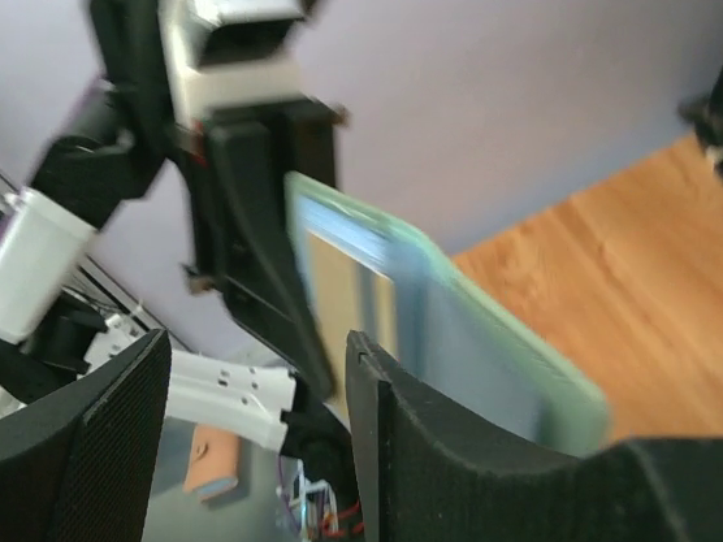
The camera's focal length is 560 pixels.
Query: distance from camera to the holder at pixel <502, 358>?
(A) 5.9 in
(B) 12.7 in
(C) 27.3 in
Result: A
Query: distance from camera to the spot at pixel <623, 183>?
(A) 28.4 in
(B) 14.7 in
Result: A
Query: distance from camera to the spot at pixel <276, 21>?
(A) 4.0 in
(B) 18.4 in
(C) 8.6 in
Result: C
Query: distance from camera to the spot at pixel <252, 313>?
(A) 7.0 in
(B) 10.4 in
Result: B
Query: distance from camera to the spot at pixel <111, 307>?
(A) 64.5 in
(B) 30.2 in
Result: B
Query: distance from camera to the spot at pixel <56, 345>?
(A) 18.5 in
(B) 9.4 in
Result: A
